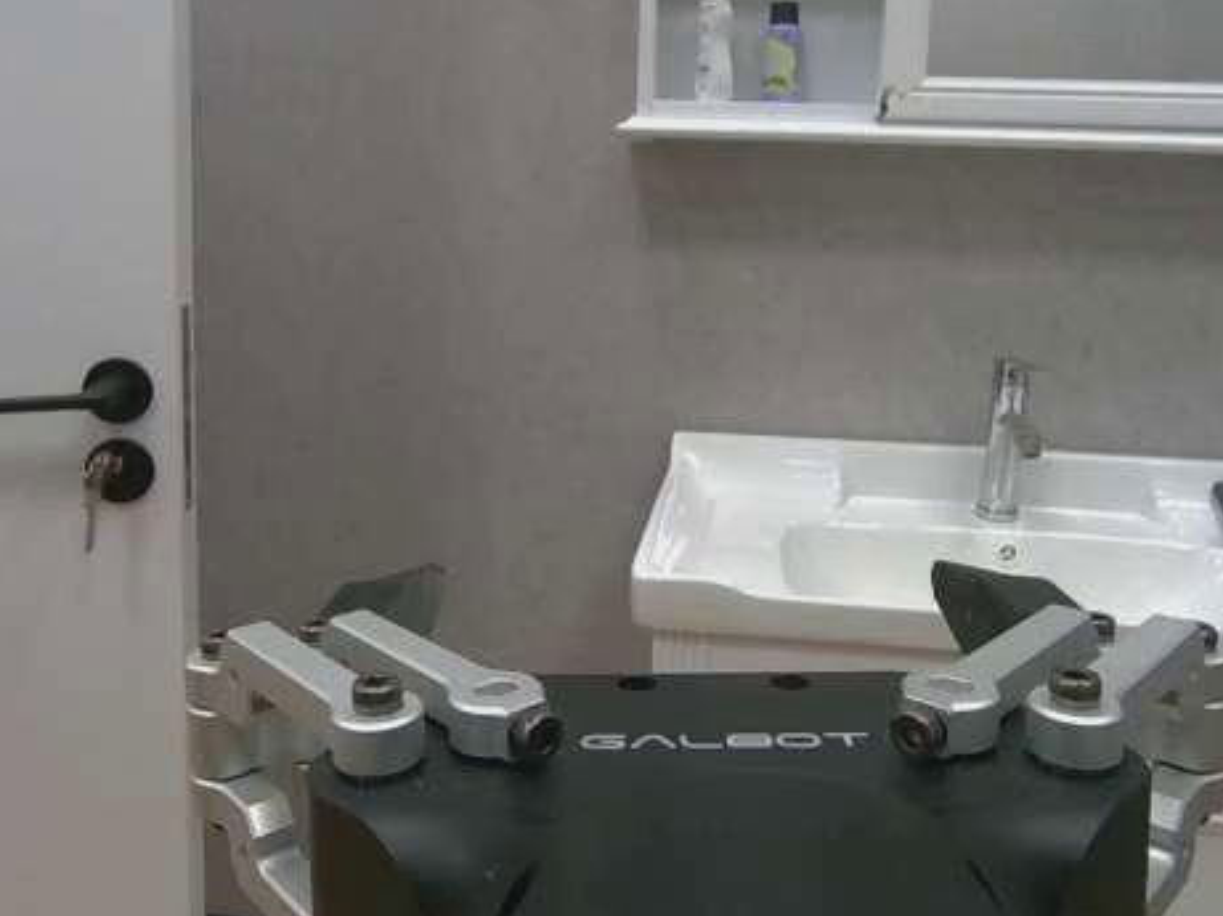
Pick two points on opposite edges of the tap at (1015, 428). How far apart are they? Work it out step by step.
Actual span ≈ 18.0 cm
Endpoints: (1003, 520), (1024, 365)
Apparent span = √((1024 - 1003)² + (520 - 365)²) = 156 px
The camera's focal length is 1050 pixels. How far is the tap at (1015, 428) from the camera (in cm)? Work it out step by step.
Distance from the camera = focal length · actual span / apparent span = 1050 · 18.0 / 156 = 121.2 cm
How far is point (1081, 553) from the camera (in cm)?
113.4
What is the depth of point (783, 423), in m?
1.284
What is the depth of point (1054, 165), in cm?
120.5
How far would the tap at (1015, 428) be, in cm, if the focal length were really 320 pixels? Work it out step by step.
Distance from the camera = focal length · actual span / apparent span = 320 · 18.0 / 156 = 36.9 cm
